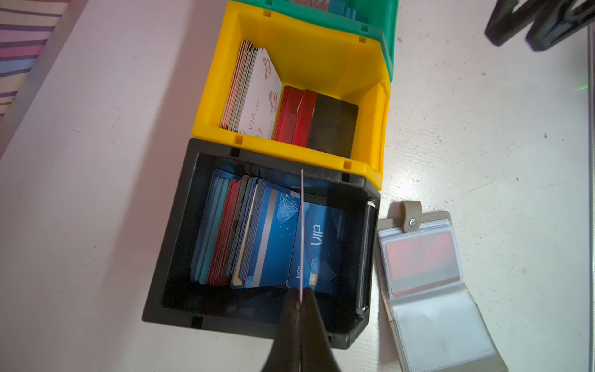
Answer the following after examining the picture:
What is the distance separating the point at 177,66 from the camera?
247 mm

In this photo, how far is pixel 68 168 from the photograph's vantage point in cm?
21.5

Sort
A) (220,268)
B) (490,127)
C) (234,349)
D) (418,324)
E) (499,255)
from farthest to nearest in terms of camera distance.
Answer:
(490,127), (499,255), (418,324), (234,349), (220,268)

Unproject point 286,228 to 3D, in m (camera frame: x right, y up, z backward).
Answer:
(-0.013, -0.045, -0.220)

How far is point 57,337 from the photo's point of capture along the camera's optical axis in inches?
7.54

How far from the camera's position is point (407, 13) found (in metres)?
0.30

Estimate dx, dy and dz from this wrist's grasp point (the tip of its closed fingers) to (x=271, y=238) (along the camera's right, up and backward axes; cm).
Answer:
(-2.7, -0.1, -11.1)

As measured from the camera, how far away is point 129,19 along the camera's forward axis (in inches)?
9.77

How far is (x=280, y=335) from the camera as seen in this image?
68 millimetres

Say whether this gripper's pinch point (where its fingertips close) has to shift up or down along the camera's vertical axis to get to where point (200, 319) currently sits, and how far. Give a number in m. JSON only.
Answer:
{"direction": "down", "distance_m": 0.036}

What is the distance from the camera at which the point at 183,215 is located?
152 mm

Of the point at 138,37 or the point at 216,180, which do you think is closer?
the point at 216,180

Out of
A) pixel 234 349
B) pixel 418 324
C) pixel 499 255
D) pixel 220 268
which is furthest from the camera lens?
pixel 499 255

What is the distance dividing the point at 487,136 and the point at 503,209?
9.5 centimetres

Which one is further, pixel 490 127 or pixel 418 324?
pixel 490 127

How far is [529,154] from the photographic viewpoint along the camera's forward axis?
11.58 inches

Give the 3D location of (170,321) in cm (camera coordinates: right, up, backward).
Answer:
(-8.6, -8.6, -13.8)

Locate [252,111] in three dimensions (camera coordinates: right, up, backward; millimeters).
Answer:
(-45, 66, -204)

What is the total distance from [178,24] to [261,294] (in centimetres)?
30.6

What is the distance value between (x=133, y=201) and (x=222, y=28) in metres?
0.18

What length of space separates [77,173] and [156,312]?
180 mm

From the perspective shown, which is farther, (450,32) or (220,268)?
(450,32)

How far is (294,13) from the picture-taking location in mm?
184

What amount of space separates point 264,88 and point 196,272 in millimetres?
177

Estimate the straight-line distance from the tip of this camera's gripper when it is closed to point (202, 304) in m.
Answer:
0.10

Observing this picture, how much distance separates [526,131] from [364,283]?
0.33m

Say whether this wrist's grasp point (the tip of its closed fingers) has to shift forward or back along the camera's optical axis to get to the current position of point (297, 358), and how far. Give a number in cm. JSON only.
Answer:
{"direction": "back", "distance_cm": 3.4}
